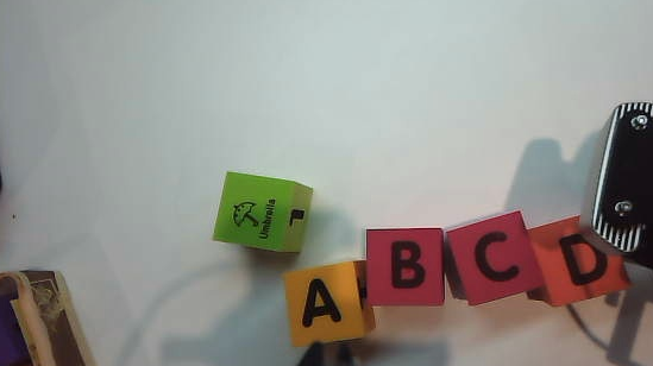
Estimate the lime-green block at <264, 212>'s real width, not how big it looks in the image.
6.5 cm.

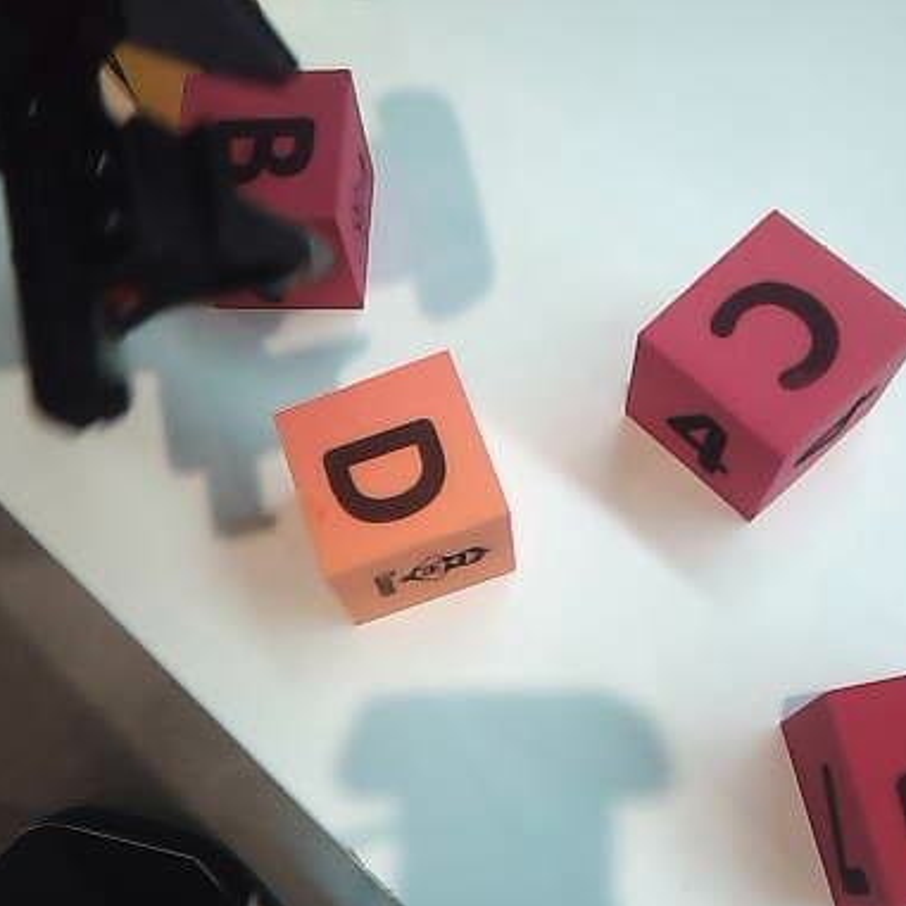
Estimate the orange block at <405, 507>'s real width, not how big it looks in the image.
5.0 cm.

